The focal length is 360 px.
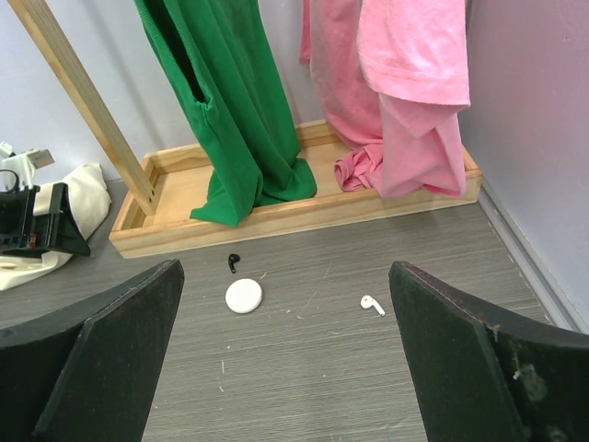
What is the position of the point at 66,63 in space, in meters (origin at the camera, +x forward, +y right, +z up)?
(0.477, -0.297, 0.215)

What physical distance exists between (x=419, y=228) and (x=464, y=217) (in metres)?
0.068

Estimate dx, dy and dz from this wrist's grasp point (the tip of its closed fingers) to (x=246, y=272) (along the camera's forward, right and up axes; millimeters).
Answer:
(377, -61, -50)

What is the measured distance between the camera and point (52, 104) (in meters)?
0.678

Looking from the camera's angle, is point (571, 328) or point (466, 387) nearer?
point (466, 387)

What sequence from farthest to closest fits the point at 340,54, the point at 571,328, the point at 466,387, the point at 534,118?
the point at 340,54 → the point at 534,118 → the point at 571,328 → the point at 466,387

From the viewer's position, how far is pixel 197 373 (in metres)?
0.431

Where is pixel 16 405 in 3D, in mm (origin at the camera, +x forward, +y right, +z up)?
(62, -47, -31)

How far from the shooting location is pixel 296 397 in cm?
39.1

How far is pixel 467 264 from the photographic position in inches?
18.43

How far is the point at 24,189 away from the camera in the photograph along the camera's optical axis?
20.65 inches

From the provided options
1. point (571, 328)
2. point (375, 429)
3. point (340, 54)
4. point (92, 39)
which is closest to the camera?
point (375, 429)

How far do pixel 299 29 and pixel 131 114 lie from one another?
358mm

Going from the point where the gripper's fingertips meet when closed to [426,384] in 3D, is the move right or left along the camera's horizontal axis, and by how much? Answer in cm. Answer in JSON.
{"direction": "right", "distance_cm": 4.5}

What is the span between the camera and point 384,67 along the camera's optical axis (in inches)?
10.39

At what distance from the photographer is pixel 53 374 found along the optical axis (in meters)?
0.071

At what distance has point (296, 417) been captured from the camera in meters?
0.376

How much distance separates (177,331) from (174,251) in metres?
0.147

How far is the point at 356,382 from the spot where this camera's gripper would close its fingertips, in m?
0.295

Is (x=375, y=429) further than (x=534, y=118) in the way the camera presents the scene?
No

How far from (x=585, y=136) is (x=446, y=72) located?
222 mm

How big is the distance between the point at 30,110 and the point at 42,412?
2.632ft

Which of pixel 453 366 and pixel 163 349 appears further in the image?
pixel 163 349

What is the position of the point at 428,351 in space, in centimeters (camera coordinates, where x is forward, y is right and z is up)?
(10.9, 4.2, -3.8)

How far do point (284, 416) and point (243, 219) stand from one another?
0.894 ft

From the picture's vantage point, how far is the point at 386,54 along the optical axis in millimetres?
259

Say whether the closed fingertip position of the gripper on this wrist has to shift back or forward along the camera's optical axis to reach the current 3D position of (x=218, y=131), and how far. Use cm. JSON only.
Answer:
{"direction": "forward", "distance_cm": 23.5}
